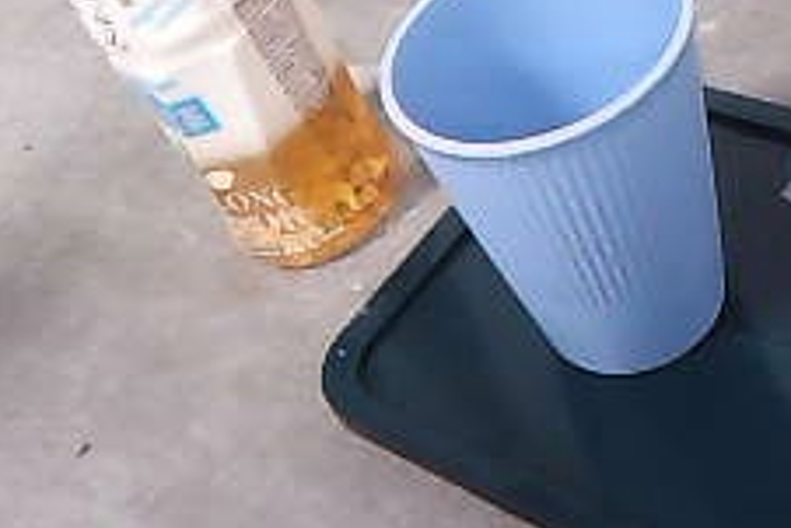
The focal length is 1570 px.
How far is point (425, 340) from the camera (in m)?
0.492
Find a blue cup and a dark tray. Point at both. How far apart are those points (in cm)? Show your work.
Blue cup: pixel (540, 75), depth: about 44.2 cm
Dark tray: pixel (757, 477), depth: about 42.1 cm
Difference across the image: about 12.5 cm
Depth difference = 44.2 - 42.1 = 2.1 cm
Total distance = sqrt(difference across the image^2 + depth difference^2) = sqrt(12.5^2 + 2.1^2) = 12.7 cm
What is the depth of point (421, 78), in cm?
41.6
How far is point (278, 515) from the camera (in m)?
0.471
